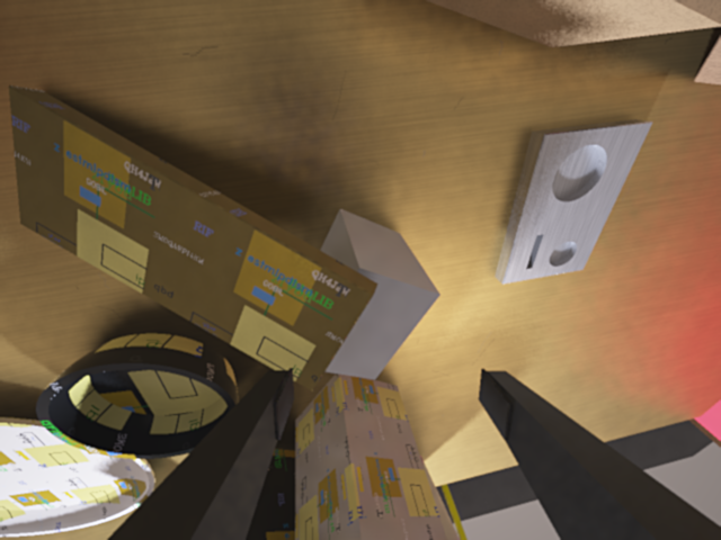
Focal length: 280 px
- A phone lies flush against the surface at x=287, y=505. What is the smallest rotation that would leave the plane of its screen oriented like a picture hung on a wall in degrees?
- around 22°
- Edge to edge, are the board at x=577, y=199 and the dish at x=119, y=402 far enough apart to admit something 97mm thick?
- yes
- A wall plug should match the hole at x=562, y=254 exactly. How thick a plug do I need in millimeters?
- around 19mm
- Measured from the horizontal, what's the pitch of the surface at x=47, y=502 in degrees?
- around 0°
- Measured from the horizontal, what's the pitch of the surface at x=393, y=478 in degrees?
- around 90°
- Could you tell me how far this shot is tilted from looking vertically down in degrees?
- around 36°
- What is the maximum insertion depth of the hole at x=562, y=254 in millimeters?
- around 4mm
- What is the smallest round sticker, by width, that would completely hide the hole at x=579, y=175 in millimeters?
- around 30mm
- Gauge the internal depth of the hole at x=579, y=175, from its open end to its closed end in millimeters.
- around 5mm
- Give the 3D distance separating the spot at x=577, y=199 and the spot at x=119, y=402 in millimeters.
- around 317mm
